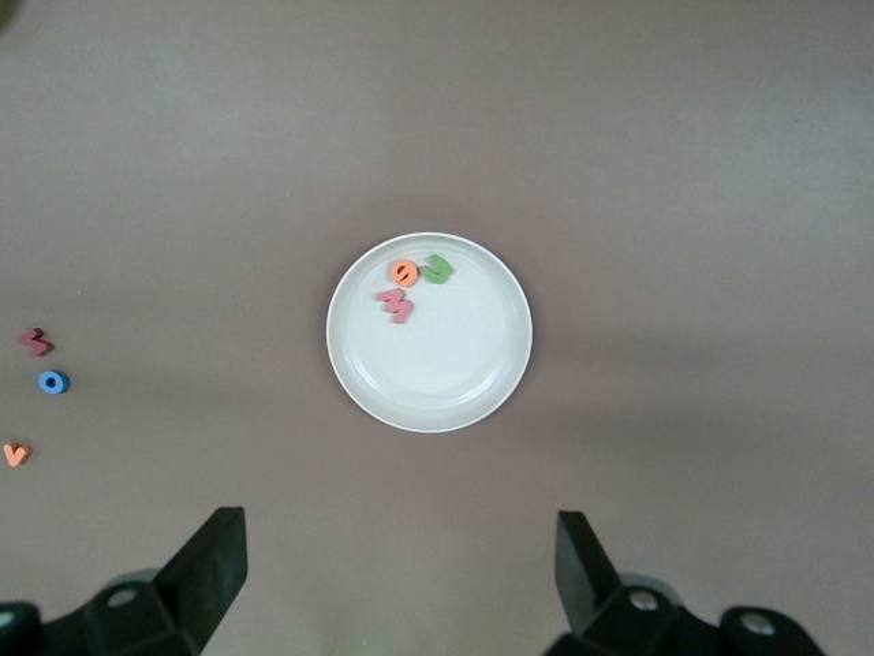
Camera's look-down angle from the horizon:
77 deg
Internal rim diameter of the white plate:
7 inches
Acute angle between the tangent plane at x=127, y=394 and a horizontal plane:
0 deg
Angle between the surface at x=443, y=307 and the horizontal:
2 deg
